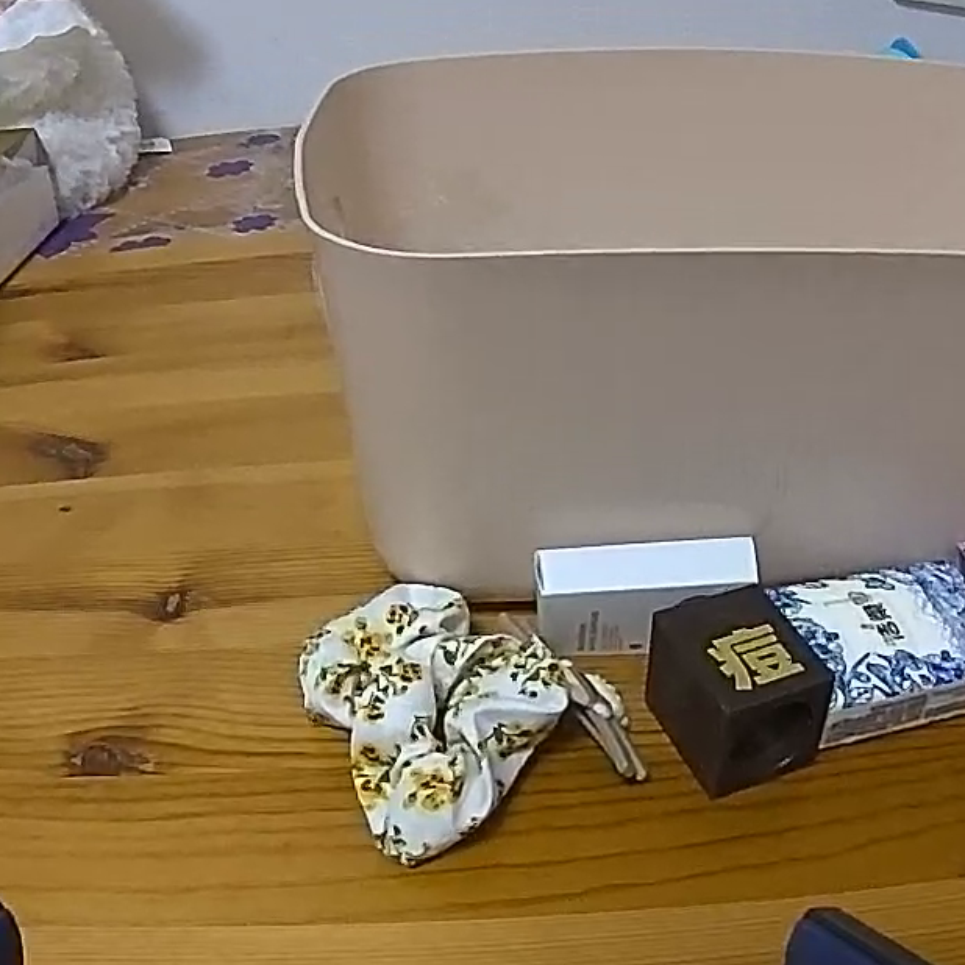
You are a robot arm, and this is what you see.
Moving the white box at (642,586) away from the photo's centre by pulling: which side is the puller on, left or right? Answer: Right
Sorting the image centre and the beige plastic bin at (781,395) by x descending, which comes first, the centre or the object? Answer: The object
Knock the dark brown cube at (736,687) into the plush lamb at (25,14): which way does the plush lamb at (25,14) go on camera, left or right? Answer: Left
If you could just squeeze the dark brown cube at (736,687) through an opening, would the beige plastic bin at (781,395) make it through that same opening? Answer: No
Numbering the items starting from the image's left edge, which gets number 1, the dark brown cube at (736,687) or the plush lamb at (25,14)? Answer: The plush lamb
